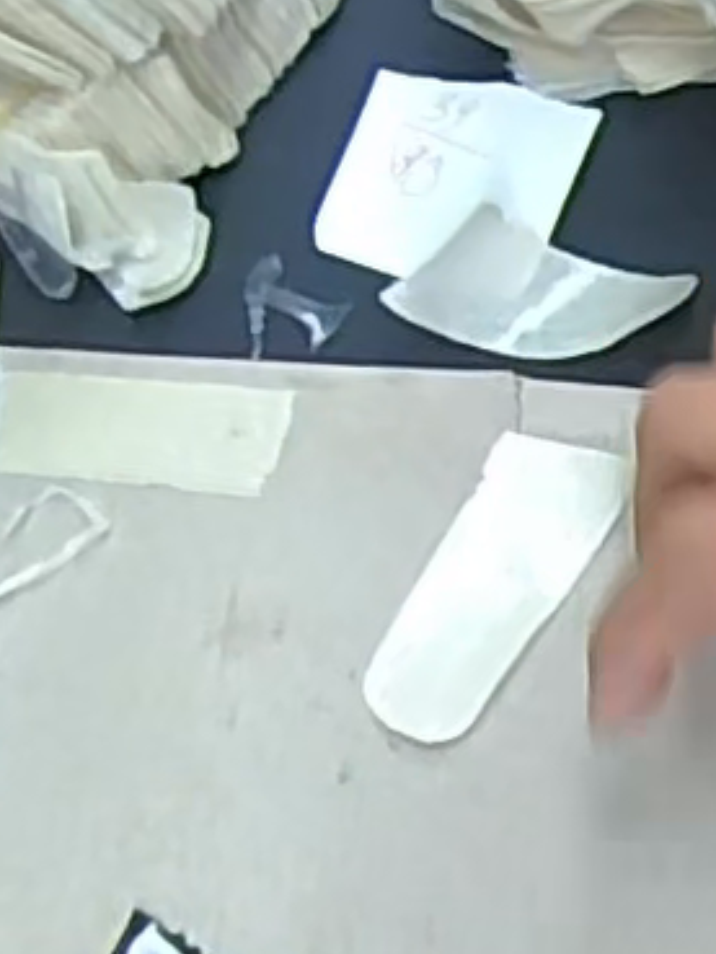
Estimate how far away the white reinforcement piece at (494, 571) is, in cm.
31.1
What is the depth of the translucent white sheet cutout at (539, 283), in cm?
33.3
